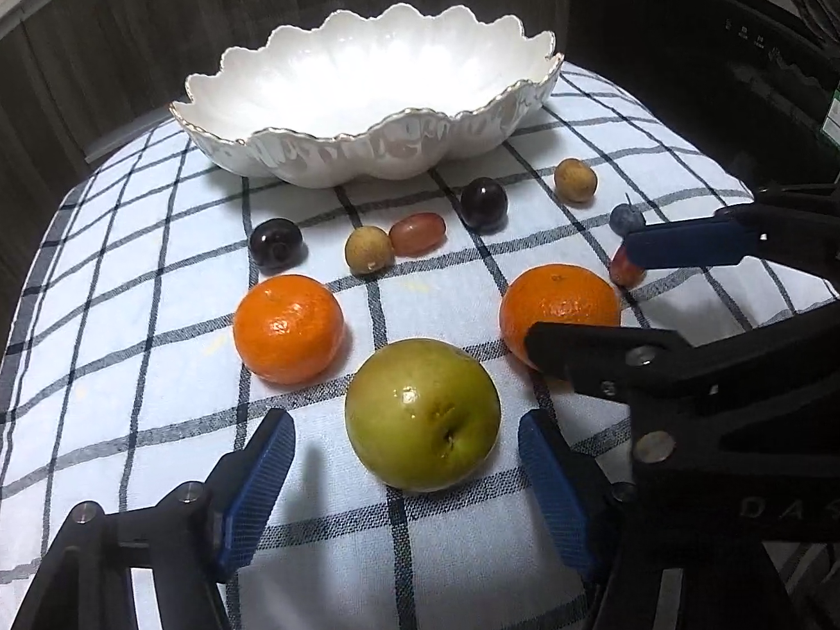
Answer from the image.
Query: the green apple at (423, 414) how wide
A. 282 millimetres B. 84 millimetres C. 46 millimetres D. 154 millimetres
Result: C.
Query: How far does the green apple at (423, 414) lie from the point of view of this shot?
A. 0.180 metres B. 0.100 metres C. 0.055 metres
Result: B.
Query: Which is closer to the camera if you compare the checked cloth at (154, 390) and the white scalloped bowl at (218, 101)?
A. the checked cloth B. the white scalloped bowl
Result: A.
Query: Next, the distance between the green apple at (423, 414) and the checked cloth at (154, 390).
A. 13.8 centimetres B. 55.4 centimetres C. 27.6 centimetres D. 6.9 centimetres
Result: A.
